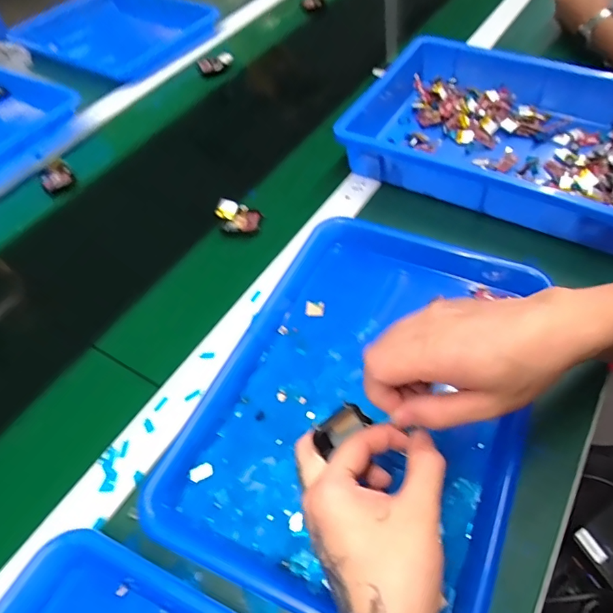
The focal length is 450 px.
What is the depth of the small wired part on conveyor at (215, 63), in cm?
73.4
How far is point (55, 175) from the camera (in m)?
0.58
